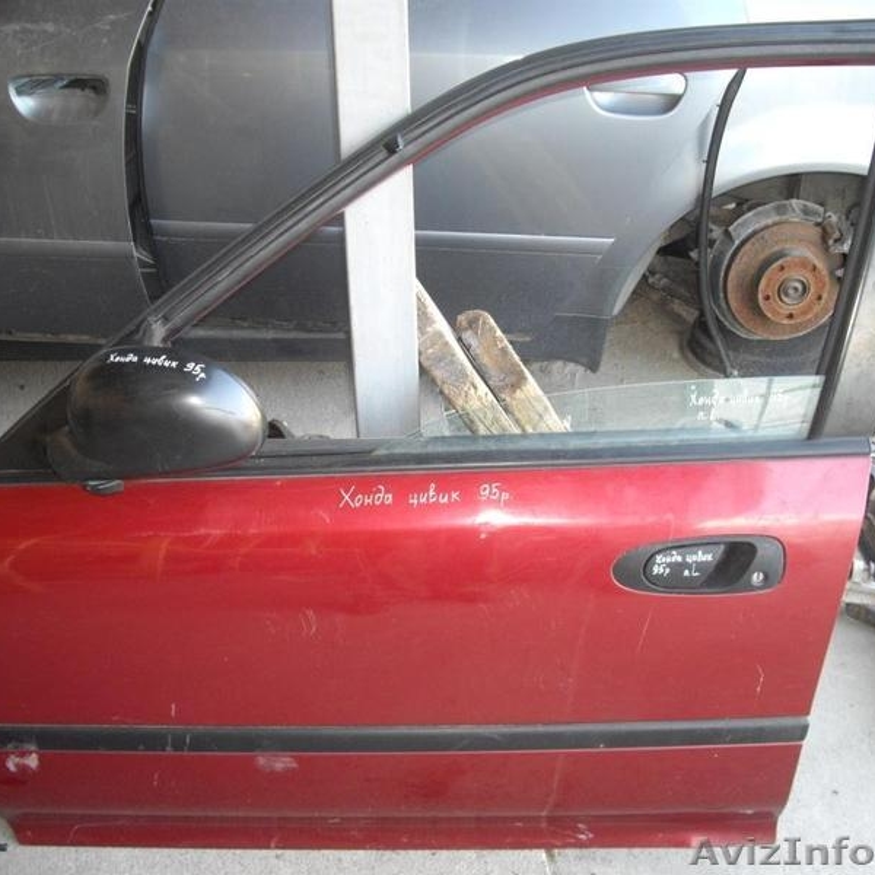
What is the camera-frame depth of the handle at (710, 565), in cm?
145.5
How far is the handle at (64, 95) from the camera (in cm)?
228.0
